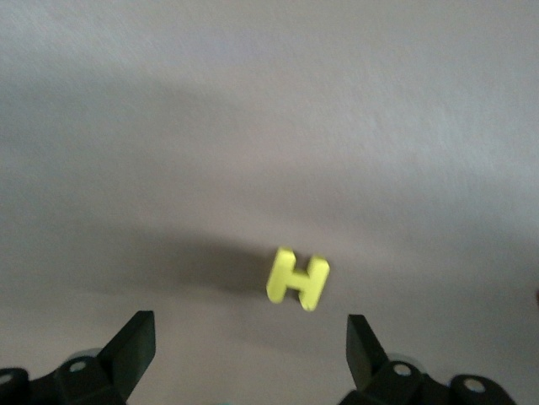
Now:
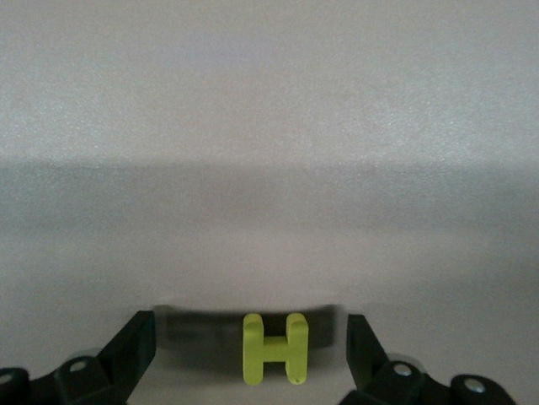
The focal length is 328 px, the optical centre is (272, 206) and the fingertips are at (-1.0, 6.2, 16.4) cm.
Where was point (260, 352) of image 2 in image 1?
[286, 277]
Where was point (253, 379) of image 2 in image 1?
[275, 297]
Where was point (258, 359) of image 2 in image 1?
[283, 282]
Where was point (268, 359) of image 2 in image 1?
[291, 284]
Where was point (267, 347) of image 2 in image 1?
[293, 275]
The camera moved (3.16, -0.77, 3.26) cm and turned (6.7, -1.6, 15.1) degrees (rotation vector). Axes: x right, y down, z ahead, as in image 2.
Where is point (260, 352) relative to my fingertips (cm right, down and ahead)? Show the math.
Match in image 1: (286, 277)
Lens distortion: small
Corrected for the turn = (286, 277) rotated by (-6.7, 1.6, -15.1) degrees = (319, 311)
Shift in x = 319 - 260 = 59 px
Pixels from centre = 319 - 272 = 47 px
Depth = (focal length · move right - pixels from centre · move ahead) / shift = (328 · 3.16 - 47 · 3.26) / 59 = (1036.48 - 153.22) / 59 = 883.26 / 59 = 15.0 cm
Right of the camera = (x - centre x) · depth / focal length = (260 - 272) · 15.0 / 328 = -0.5 cm
Down from the camera = (y - centre y) · depth / focal length = (352 - 206) · 15.0 / 328 = 6.7 cm
Offset = (right, down, depth) - fingertips = (-0.5, 6.7, 15.0) - (-1.0, 6.2, 16.4) = (0.5, 0.5, -1.4) cm
Between the fingers? yes
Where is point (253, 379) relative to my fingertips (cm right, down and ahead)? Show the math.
Match in image 1: (275, 297)
Lens distortion: small
Corrected for the turn = (275, 297) rotated by (-6.7, 1.6, -15.1) degrees = (314, 334)
Shift in x = 314 - 253 = 61 px
Pixels from centre = 314 - 272 = 42 px
Depth = (focal length · move right - pixels from centre · move ahead) / shift = (328 · 3.16 - 42 · 3.26) / 61 = (1036.48 - 136.92) / 61 = 899.56 / 61 = 14.7 cm
Right of the camera = (x - centre x) · depth / focal length = (253 - 272) · 14.7 / 328 = -0.9 cm
Down from the camera = (y - centre y) · depth / focal length = (379 - 206) · 14.7 / 328 = 7.8 cm
Offset = (right, down, depth) - fingertips = (-0.9, 7.8, 14.7) - (-1.0, 6.2, 16.4) = (0.1, 1.6, -1.7) cm
Between the fingers? maybe
